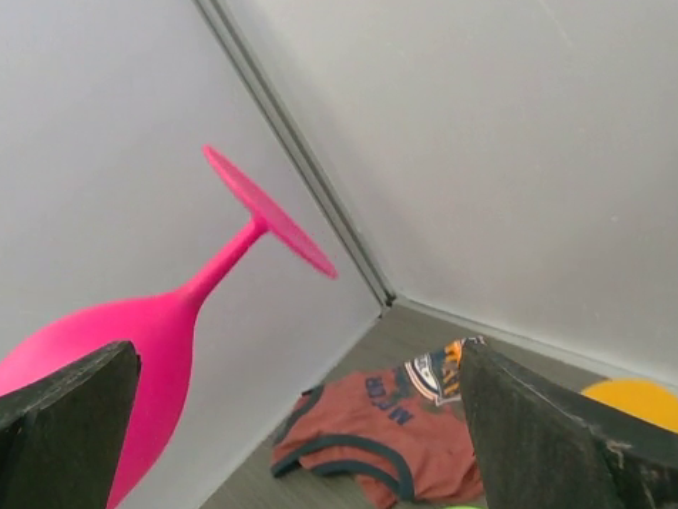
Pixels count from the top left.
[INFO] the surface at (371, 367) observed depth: 91.8 centimetres
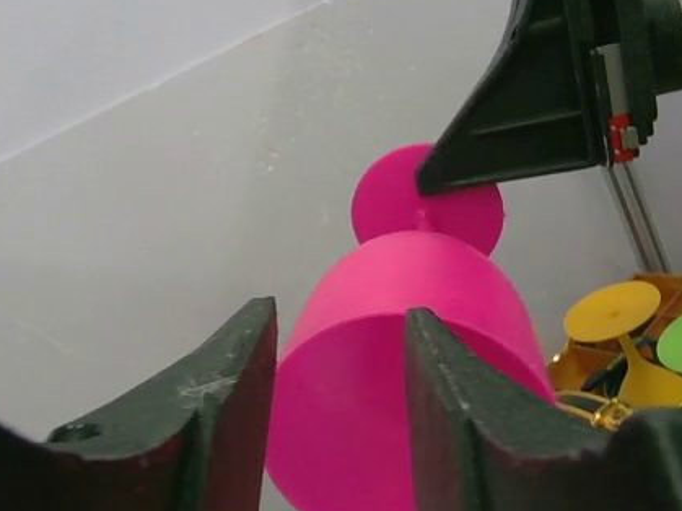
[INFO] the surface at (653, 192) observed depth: 88.0 centimetres
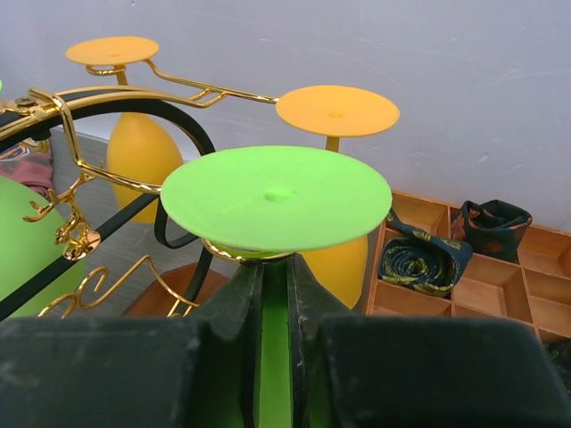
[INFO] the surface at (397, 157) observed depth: 49.7 centimetres
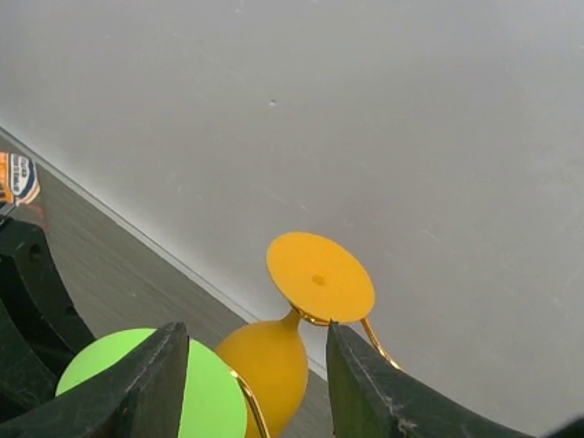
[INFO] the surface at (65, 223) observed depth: 61.6 centimetres
